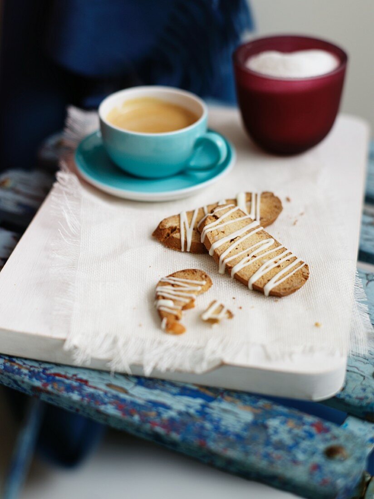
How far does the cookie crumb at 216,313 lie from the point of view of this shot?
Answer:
Relative to the camera, the cookie crumb at 216,313 sits at a depth of 49.8 centimeters.
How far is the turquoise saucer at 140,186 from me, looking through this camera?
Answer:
Measured from the camera, the turquoise saucer at 140,186 is 59.5 centimeters away.
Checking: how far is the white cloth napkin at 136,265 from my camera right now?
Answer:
The estimated depth of the white cloth napkin at 136,265 from the camera is 53.4 centimeters.
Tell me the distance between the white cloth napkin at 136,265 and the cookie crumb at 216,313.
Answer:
The segment joining the white cloth napkin at 136,265 and the cookie crumb at 216,313 has a length of 7.0 centimeters.
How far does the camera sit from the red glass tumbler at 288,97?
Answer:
The red glass tumbler at 288,97 lies at roughly 61.2 centimeters from the camera.
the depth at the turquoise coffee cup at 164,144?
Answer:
The camera is separated from the turquoise coffee cup at 164,144 by 57.8 centimeters.
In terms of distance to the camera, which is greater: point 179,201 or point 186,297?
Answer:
Between point 179,201 and point 186,297, the more distant from the lens is point 179,201.
